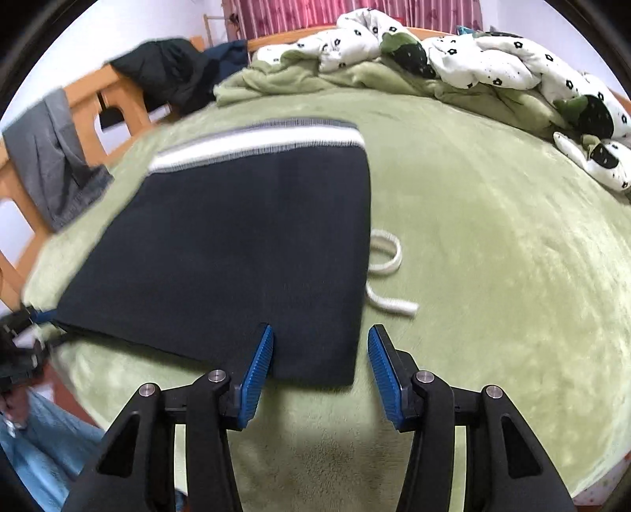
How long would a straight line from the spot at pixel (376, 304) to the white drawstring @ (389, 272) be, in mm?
Approx. 30 millimetres.
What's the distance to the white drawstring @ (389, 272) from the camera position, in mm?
Approx. 170 millimetres.
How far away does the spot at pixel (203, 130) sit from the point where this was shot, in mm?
Approx. 518 millimetres.
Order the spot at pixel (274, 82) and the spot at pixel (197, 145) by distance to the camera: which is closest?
The spot at pixel (197, 145).
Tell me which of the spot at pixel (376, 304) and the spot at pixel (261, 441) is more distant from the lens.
The spot at pixel (376, 304).
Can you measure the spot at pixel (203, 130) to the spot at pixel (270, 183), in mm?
Approx. 526 millimetres.
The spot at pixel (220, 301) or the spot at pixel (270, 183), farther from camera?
The spot at pixel (270, 183).
